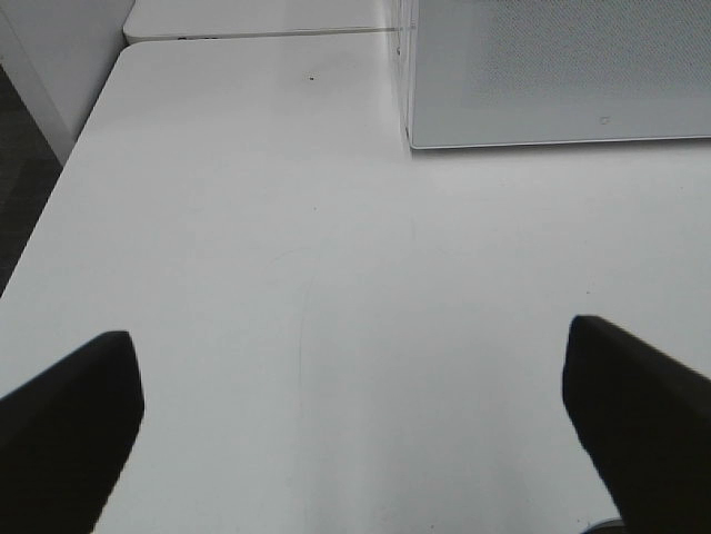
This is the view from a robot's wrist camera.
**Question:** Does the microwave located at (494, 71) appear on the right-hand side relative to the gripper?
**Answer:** Yes

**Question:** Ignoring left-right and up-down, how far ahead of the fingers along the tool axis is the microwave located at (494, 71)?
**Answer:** 38.7 centimeters

